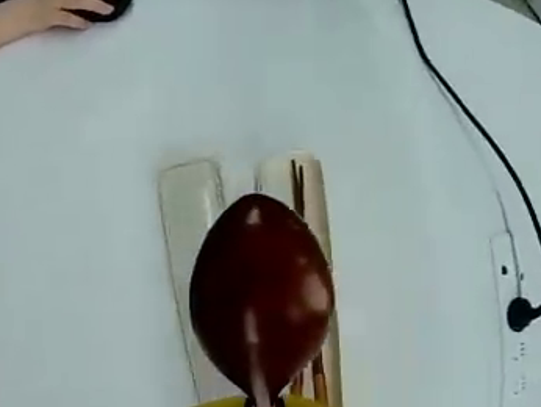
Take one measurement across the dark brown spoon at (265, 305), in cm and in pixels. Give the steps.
True span ~ 5.8 cm
Edges: (198, 255), (320, 346)
Apparent span = sqrt((320 - 198)**2 + (346 - 255)**2) = 152 px
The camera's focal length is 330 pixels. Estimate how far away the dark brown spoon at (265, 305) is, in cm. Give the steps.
Distance = focal length * true span / apparent span = 330 * 5.8 / 152 = 12.6 cm
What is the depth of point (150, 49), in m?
0.292
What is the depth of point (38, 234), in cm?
25.3
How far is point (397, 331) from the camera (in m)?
0.262
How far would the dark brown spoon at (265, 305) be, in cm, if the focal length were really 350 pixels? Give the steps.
Distance = focal length * true span / apparent span = 350 * 5.8 / 152 = 13.4 cm
